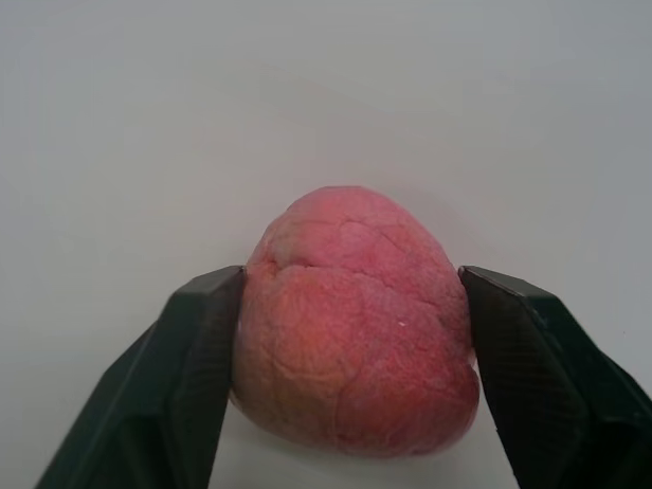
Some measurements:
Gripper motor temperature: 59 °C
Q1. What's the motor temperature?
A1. The gripper motor temperature is 59 °C.

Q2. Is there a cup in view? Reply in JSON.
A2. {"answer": "no"}

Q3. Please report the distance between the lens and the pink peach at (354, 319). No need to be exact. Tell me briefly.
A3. Estimated at 3 inches.

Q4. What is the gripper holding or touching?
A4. It appears to be gripping a pinkish-red, rounded object that looks like a peach.

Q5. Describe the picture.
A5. Two dark gripper fingers are on either side of a rounded, pinkish-red, peach-like object with a creased surface, against a plain pale grey background.

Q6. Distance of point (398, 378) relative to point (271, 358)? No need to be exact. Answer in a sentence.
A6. The distance is about 1 inch.

